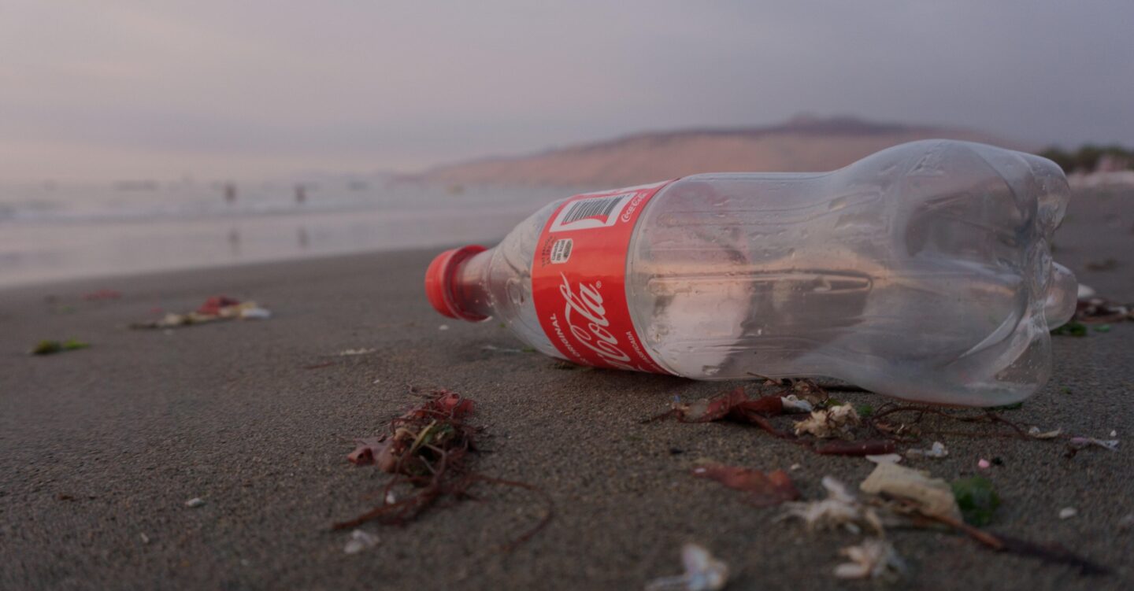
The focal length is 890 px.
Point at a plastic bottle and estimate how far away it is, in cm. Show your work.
Position in the image: (798, 276)
Edges: (425, 281), (1069, 272)
Apparent span = √((1069 - 425)² + (281 - 272)²) = 644 px
Actual span ≈ 20.9 cm
Depth = focal length · actual span / apparent span = 890 · 20.9 / 644 = 28.9 cm
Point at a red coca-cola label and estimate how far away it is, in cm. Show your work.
Position in the image: (591, 278)
Edges: (591, 193), (591, 364)
Apparent span = 364 - 193 = 171 px
Actual span ≈ 5.7 cm
Depth = focal length · actual span / apparent span = 890 · 5.7 / 171 = 29.7 cm
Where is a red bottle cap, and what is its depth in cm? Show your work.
Position in the image: (447, 284)
Edges: (448, 316), (453, 249)
Apparent span = √((453 - 448)² + (316 - 249)²) = 67 px
Actual span ≈ 2.7 cm
Depth = focal length · actual span / apparent span = 890 · 2.7 / 67 = 35.9 cm
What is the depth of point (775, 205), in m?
0.31
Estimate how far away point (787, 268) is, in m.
0.29
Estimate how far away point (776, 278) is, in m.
0.29
